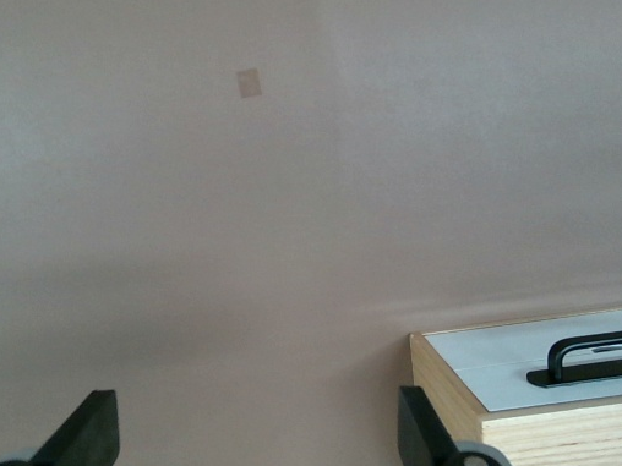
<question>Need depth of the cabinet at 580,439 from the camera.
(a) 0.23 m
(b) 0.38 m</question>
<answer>b</answer>
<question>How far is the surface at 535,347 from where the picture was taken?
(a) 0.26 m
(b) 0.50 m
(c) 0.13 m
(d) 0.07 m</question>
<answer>b</answer>
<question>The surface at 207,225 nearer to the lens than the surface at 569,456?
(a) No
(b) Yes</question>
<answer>a</answer>
